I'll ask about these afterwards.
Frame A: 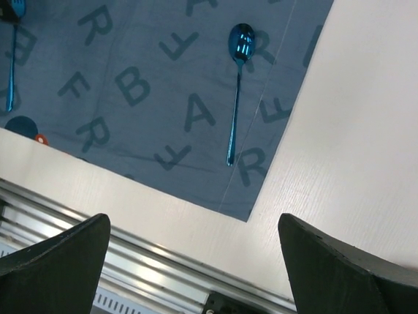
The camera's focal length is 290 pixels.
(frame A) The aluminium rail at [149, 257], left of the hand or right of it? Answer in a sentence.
Horizontally, the aluminium rail at [149, 257] is offset from the gripper to the left.
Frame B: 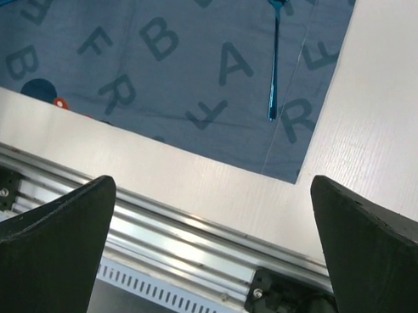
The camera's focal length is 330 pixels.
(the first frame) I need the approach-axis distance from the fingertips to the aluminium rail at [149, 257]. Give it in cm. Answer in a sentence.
Moving straight along its axis, the tool tip reaches the level of the aluminium rail at [149, 257] after 13.6 cm.
